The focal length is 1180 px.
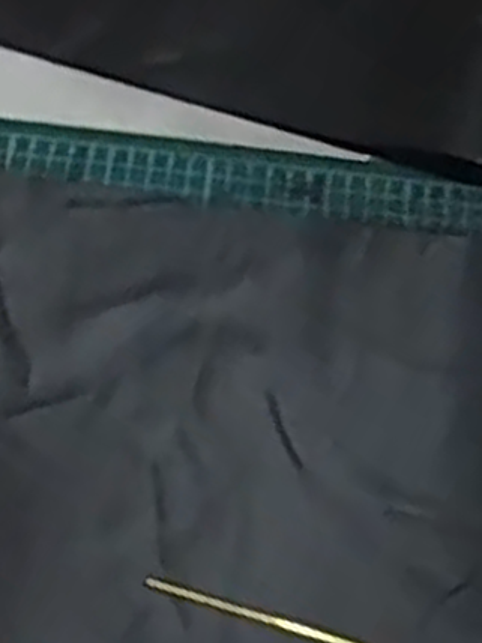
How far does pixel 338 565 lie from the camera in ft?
1.729

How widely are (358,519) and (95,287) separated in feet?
0.525

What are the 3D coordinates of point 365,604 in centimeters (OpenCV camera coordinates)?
(5.5, 12.4, 52.2)

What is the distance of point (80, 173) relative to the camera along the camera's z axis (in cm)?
58.6

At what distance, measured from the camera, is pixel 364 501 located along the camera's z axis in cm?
53.3

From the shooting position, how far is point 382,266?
54.9 centimetres

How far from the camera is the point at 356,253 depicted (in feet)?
1.810

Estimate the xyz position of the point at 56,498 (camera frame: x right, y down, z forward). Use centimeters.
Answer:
(-8.2, 7.8, 52.5)

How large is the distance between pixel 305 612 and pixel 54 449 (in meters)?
0.132

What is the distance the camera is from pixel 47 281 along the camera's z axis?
55.1 cm

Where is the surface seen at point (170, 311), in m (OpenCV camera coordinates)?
(-0.033, -0.005, 0.543)

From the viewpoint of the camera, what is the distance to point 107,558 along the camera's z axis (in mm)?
519

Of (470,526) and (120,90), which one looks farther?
(120,90)

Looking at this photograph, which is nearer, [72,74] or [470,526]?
[470,526]

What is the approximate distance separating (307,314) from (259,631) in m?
0.141

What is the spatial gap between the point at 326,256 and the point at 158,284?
0.080 m

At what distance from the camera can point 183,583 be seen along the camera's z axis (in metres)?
0.518

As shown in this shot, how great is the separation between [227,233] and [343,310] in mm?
65

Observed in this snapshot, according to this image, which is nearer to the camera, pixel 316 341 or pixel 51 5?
pixel 316 341

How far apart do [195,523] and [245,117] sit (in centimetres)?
20.9

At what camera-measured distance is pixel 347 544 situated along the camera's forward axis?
52.9 centimetres
